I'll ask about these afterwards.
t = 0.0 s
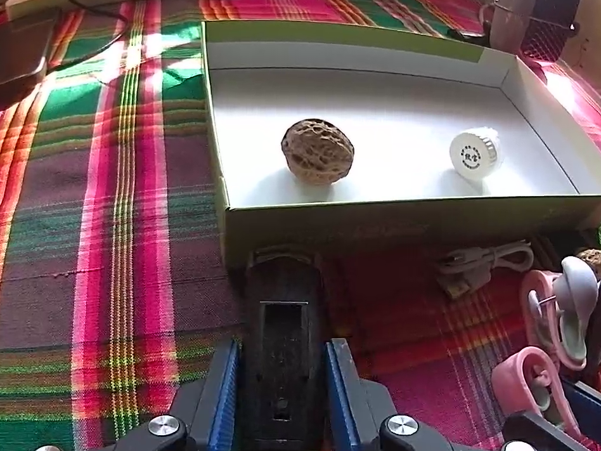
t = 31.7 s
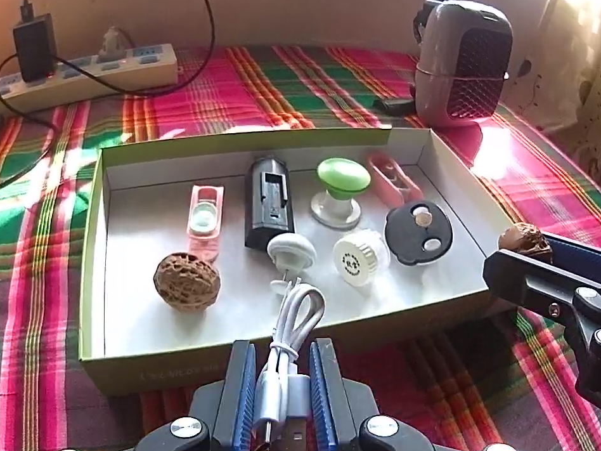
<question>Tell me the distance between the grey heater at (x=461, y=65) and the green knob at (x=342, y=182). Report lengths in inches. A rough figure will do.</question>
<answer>8 inches.</answer>
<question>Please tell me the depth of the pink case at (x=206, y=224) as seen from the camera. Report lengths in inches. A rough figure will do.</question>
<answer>8 inches.</answer>
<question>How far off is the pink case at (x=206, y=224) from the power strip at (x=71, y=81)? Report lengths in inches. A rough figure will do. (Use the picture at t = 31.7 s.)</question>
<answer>10 inches.</answer>
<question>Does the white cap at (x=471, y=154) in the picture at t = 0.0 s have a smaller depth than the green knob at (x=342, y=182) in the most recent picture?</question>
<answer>Yes.</answer>
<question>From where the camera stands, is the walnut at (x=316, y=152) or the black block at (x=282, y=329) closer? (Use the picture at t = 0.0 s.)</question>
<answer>The black block.</answer>
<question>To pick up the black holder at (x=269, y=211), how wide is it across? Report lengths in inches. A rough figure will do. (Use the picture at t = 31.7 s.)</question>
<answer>1 inch.</answer>
